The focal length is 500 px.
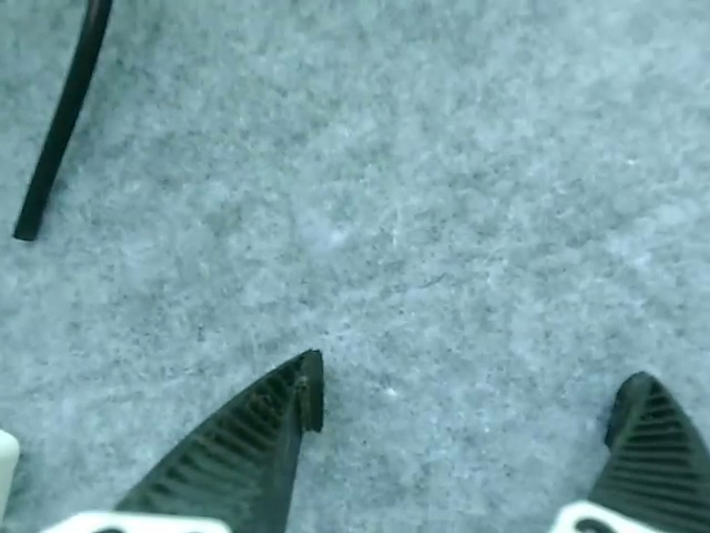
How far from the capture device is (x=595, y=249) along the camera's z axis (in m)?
0.11

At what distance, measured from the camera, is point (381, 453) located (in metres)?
0.12

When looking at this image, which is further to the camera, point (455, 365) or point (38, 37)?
point (38, 37)

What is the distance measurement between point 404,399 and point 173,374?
6.0cm

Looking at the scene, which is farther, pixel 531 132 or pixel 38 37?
pixel 38 37

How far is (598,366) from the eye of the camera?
0.372ft

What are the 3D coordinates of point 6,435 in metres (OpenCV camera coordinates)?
(-0.094, 0.044, 0.130)

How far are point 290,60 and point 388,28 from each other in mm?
26

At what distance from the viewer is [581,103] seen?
11.5 cm

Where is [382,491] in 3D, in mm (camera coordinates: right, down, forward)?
(4, 53, 120)

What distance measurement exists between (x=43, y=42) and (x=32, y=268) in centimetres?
6.3

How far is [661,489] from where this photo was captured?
7.8 centimetres

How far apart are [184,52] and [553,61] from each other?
9.3cm

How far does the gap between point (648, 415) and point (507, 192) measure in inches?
2.15

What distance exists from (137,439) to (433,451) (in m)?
0.08

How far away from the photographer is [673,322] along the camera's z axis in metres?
0.11

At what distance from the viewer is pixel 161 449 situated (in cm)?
12.9

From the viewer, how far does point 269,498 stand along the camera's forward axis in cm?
8.0

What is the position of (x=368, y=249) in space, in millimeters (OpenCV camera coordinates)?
(0, -4, 122)

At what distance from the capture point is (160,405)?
0.425ft
